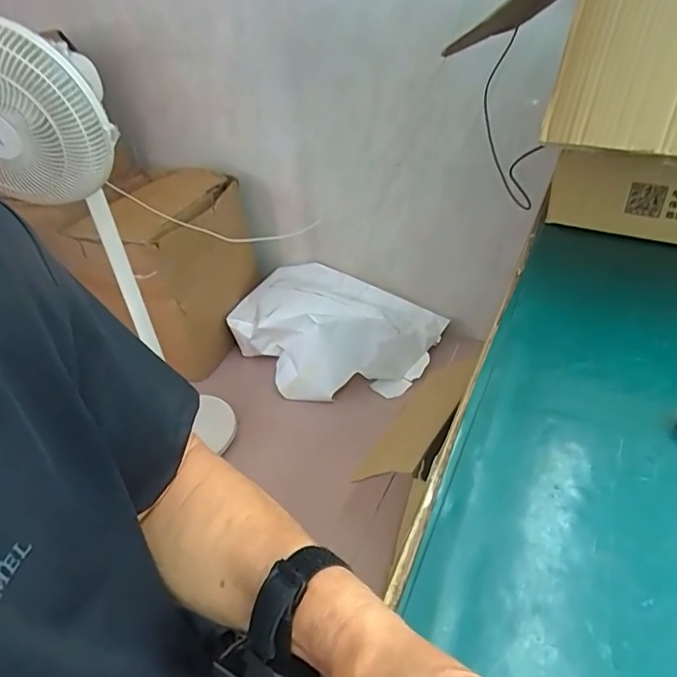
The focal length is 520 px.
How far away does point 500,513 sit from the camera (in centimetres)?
38.2

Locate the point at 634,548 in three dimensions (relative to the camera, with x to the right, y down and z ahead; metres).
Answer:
(0.202, 0.143, 0.356)

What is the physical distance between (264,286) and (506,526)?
4.719 feet

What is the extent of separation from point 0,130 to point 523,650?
0.945 m

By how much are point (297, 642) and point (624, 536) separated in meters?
0.234

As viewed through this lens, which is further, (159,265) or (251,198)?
(251,198)

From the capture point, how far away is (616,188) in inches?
24.92

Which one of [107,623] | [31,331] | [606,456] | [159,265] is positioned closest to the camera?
[31,331]

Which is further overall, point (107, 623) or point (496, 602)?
point (496, 602)

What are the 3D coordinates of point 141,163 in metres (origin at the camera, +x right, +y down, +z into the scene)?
(-0.708, -0.631, 1.885)

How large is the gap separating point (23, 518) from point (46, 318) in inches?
3.37

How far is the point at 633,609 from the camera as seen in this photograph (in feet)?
1.066

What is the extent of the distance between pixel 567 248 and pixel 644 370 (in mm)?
257

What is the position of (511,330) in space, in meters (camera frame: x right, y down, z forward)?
(0.188, -0.009, 0.570)

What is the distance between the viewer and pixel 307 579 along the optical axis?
0.295 m

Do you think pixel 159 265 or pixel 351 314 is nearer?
pixel 159 265

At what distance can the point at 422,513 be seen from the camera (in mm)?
390

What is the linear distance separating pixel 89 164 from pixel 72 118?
0.077m

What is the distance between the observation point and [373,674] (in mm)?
241

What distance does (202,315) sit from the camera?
5.313ft

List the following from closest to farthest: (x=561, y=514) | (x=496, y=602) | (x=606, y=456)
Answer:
(x=496, y=602), (x=561, y=514), (x=606, y=456)

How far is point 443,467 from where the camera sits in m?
0.421

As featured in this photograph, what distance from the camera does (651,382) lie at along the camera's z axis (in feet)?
1.563
